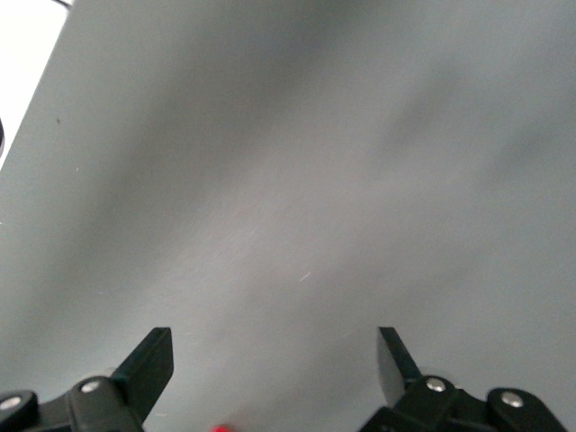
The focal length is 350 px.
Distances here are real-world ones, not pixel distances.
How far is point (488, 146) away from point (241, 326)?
10.99 inches

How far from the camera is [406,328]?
1.060 ft

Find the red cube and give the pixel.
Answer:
[220,428]

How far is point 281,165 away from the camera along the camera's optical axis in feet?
1.01

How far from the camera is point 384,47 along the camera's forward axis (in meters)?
0.27

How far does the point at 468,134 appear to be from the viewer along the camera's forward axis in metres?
0.27

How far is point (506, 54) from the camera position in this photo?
0.826ft

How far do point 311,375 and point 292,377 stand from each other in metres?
0.02

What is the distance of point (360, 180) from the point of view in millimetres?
296

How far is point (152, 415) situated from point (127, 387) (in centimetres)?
37.2

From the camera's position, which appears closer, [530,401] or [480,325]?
[530,401]

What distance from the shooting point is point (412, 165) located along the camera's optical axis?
0.28 meters

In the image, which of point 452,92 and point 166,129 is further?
point 166,129

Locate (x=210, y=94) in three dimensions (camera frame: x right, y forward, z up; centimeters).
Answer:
(-7.0, 30.3, 10.7)

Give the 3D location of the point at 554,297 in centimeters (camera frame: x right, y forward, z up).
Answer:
(22.2, 28.9, -6.7)

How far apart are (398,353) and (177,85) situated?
0.927 ft

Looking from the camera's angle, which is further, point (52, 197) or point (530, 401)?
point (52, 197)

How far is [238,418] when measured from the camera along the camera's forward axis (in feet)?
1.28
